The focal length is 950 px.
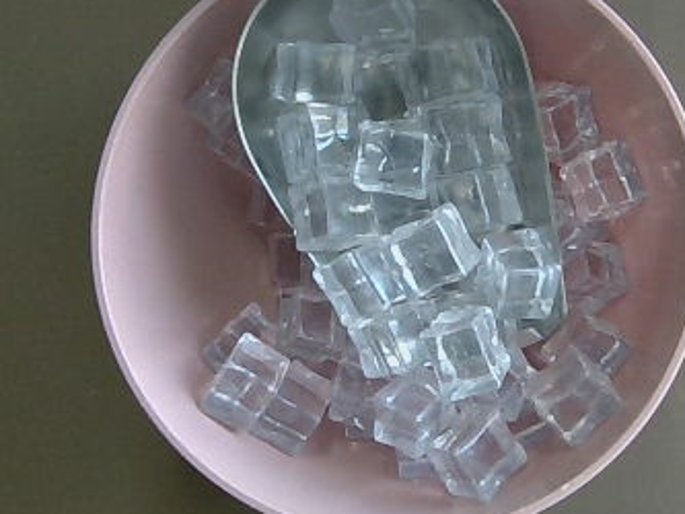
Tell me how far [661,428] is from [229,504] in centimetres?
18.3

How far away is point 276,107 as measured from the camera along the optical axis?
32.1 centimetres

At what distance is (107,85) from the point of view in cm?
42.5

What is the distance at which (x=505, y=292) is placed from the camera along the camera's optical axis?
307 millimetres

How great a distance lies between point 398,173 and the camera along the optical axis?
0.31 metres

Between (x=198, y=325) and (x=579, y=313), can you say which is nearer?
(x=579, y=313)

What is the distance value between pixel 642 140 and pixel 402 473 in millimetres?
146

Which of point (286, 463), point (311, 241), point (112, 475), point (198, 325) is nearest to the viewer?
point (311, 241)

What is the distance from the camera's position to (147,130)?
33.2cm

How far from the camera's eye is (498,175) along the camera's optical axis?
31.0cm

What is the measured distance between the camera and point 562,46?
1.090 ft

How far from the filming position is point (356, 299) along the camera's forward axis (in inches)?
12.50

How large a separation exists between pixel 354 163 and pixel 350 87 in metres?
0.03

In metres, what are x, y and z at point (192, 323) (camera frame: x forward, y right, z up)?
(0.360, -0.055, -0.025)

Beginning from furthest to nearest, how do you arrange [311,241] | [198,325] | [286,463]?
[198,325], [286,463], [311,241]

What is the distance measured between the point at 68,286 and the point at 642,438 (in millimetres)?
251

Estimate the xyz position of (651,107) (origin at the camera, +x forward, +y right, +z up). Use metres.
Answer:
(0.308, 0.103, 0.050)

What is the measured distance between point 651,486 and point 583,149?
14.4 centimetres

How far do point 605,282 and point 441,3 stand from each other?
120 millimetres

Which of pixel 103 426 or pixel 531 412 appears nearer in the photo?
pixel 531 412

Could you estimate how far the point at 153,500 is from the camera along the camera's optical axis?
1.346 ft

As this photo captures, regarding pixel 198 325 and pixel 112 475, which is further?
pixel 112 475

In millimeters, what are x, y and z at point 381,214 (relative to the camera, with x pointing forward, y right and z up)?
(316, 13, 14)
